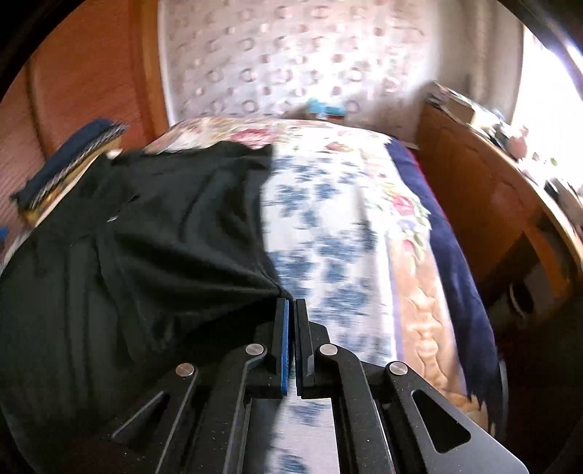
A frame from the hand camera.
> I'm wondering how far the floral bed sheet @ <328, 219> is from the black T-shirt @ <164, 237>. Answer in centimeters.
17.0 centimetres or so.
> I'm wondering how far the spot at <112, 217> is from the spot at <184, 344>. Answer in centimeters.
20.7 centimetres or so.
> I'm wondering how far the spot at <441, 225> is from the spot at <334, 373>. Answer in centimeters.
81.9 centimetres or so.
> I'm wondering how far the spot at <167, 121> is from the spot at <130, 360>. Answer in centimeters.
243.2 centimetres or so.
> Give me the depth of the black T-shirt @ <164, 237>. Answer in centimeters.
Roughly 20.5 centimetres from the viewpoint.
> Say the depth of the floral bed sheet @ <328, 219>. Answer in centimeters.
It's about 23.5 centimetres away.
